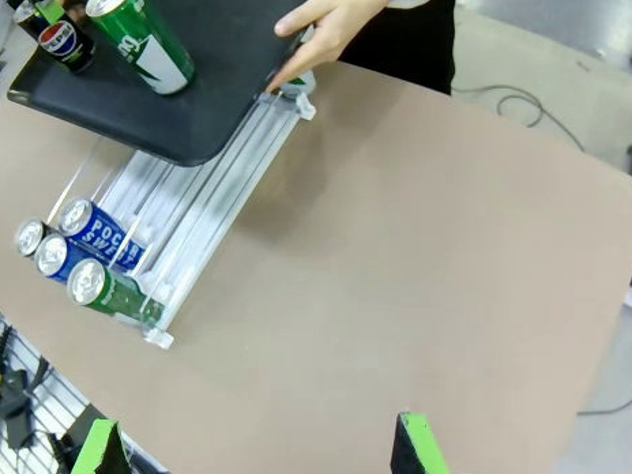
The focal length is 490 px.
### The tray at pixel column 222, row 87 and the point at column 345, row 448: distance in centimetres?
40.5

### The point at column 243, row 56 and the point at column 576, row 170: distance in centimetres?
41.8

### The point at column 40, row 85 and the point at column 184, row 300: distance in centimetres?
36.1

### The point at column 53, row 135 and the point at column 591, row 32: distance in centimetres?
191.1

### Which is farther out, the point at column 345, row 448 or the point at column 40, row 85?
point at column 40, row 85

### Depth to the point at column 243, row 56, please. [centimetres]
49.8

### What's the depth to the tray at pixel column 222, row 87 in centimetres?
49.0

